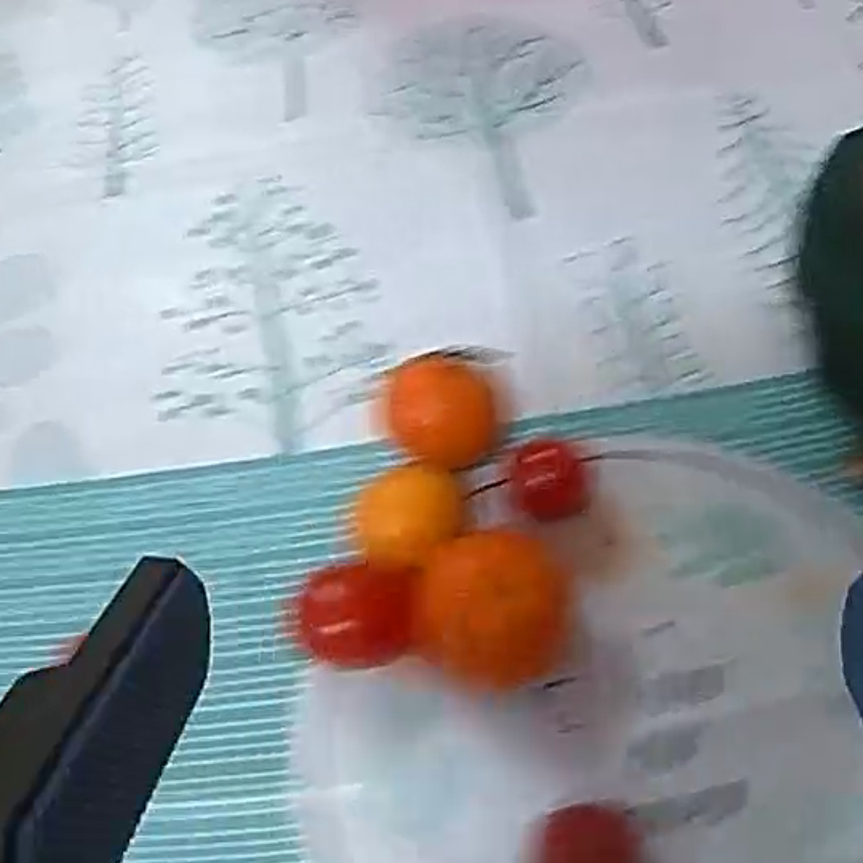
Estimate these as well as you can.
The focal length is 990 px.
<question>If the small red fruit at (585, 846) were knocked directly away from the small red tomato at (355, 608), would it slide toward the left or right edge of the picture?
(A) right
(B) left</question>
<answer>A</answer>
<question>Which side edge of the image, left or right, would the small red fruit at (585, 846) reach if pushed sideways along the longest route out?
(A) right
(B) left</question>
<answer>B</answer>
